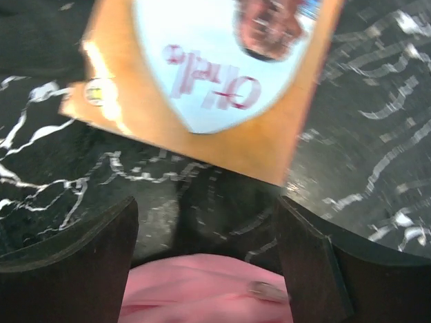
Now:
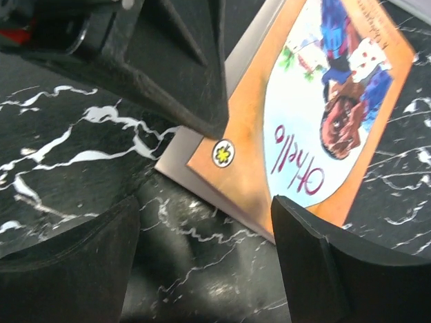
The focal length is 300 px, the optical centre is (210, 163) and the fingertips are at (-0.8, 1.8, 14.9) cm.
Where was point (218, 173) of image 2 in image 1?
[99, 113]
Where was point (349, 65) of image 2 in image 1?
out of view
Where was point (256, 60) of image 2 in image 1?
out of view
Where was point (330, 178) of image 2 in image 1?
[269, 85]
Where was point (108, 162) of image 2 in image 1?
[60, 133]
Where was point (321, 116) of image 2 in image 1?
[231, 17]
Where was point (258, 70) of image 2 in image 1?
out of view
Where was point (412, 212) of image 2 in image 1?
[399, 98]
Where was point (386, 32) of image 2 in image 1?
out of view
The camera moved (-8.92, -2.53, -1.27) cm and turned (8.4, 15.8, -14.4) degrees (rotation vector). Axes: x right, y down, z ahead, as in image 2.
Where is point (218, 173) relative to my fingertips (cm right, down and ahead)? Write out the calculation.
In image 1: (99, 113)
Lens distortion: small
Corrected for the turn = (99, 113) rotated by (-8.4, -15.8, 14.4) degrees = (10, 113)
Shift in x = 10 - 218 = -208 px
Pixels from centre = 10 - 210 = -200 px
Depth = (focal length * move right - pixels from centre * move ahead) / shift = (300 * (-8.92) - (-200) * (-1.27)) / (-208) = (-2676 - 254) / (-208) = -2930 / (-208) = 14.1 cm
Right of the camera = (x - centre x) * depth / focal length = (218 - 210) * 14.1 / 300 = 0.4 cm
Down from the camera = (y - centre y) * depth / focal length = (173 - 163) * 14.1 / 300 = 0.5 cm
Offset = (right, down, depth) - fingertips = (0.4, 0.5, 14.1) - (-0.8, 1.8, 14.9) = (1.2, -1.3, -0.8) cm
Is that point where the fingertips would close? maybe
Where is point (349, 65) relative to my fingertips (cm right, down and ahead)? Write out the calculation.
In image 1: out of view, so can't triangulate
Depth by eye ~ 19.8 cm
Right of the camera ~ 9.3 cm
Down from the camera ~ -6.6 cm
Offset = (right, down, depth) - fingertips = (9.3, -6.6, 19.8) - (-0.8, 1.8, 14.9) = (10.1, -8.4, 4.9) cm
Is that point where the fingertips would close? no
